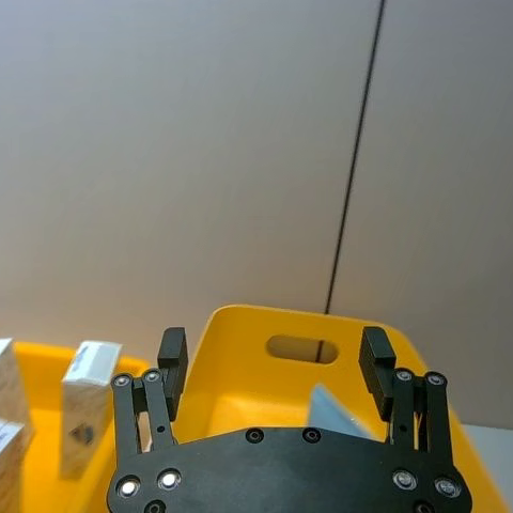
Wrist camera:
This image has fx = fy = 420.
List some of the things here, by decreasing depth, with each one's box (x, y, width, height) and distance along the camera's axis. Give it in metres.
- yellow plastic bin: [174, 306, 335, 207], 0.478 m
- small cardboard box: [60, 341, 61, 137], 0.323 m

